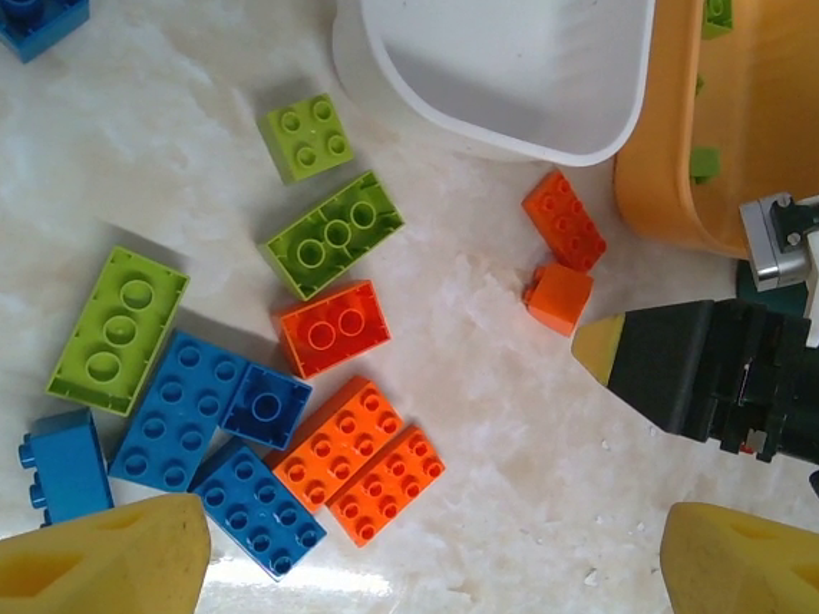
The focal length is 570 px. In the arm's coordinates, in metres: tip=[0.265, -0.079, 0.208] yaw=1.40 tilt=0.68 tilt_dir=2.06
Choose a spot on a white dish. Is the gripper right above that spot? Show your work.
White dish: at (512, 58)
Going straight down, the gripper lands at: (215, 379)
Error right in the picture ≈ 0.170 m
Error up in the picture ≈ 0.175 m
Picture right, in the arm's axes = (cos(yaw), sin(yaw)) = (cos(1.40), sin(1.40)) = (0.170, 0.985)
Picture up, in the arm's axes = (-sin(yaw), cos(yaw)) = (-0.985, 0.170)
Move = error right × picture right + error up × picture up = 0.170 × (0.170, 0.985) + 0.175 × (-0.985, 0.170) = (-0.143, 0.197) m
Goal = tip + move = (0.265, -0.079) + (-0.143, 0.197) = (0.122, 0.118) m
Length of the move = √((-0.143)² + 0.197²) = 0.243 m
Lined up (within 0.02 m)? 0.243 ≥ 0.02, so no
